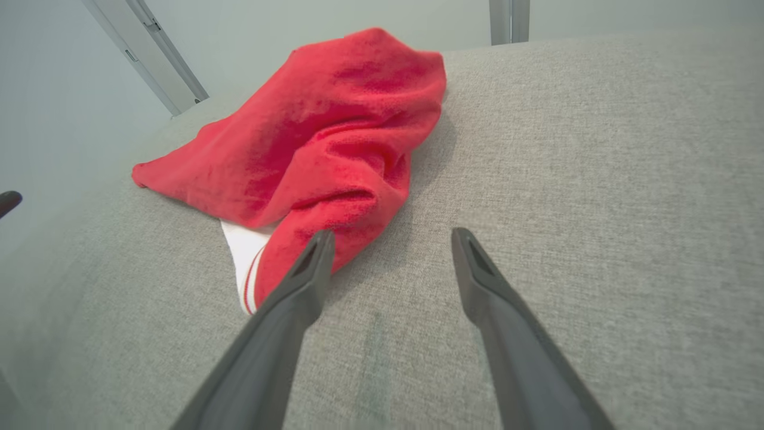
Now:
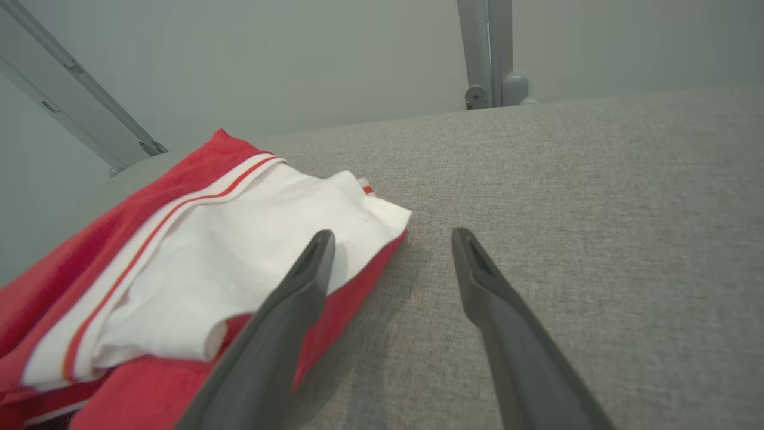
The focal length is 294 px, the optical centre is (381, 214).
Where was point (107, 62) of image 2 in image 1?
[183, 25]
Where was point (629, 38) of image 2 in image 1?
[614, 27]
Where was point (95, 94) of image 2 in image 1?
[166, 52]
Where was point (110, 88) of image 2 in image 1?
[180, 49]
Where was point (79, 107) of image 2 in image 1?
[150, 62]
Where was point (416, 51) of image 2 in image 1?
[448, 30]
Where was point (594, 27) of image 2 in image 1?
[588, 18]
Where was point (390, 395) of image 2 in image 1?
[448, 131]
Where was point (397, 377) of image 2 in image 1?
[451, 126]
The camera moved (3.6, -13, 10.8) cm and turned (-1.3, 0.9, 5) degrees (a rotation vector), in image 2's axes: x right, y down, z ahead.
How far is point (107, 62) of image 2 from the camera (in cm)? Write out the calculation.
Match in image 1: (183, 25)
Lens distortion: too large to triangulate
Depth by eye: about 63.3 cm
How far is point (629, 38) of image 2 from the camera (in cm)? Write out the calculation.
Match in image 1: (614, 27)
Lens distortion: too large to triangulate
Depth by eye: about 36.1 cm
